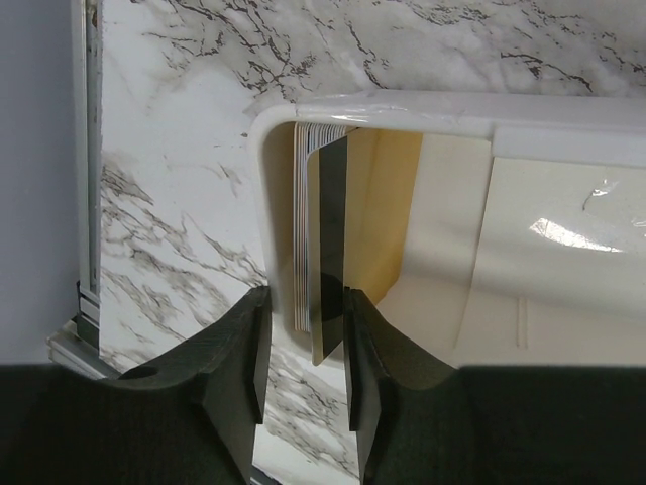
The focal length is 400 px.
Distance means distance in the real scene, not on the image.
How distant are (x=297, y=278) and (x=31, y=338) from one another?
0.39 meters

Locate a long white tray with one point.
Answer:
(404, 105)

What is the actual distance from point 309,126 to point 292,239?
3.7cm

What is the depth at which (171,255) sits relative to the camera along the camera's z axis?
25.8 centimetres

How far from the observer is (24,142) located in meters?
0.26

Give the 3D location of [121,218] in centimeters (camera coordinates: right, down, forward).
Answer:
(-13.5, -1.9, 25.9)

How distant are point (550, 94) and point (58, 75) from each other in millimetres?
269

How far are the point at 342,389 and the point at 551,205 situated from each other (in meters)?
0.17

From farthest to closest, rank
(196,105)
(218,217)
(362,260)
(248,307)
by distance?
(218,217) → (196,105) → (362,260) → (248,307)

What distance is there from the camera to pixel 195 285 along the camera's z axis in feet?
0.87

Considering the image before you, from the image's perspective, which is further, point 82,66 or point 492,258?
point 82,66

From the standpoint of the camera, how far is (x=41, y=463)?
3.2 centimetres

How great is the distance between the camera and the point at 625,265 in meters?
0.15

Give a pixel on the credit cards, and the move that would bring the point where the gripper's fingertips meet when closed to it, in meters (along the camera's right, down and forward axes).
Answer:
(320,233), offset (0.005, -0.023, -0.027)

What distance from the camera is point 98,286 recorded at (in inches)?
13.76

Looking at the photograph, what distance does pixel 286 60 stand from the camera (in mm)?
163

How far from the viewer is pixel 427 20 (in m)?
0.14

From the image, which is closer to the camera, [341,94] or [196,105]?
[341,94]

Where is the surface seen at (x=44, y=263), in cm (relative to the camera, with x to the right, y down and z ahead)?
(-24.1, 1.3, 33.4)
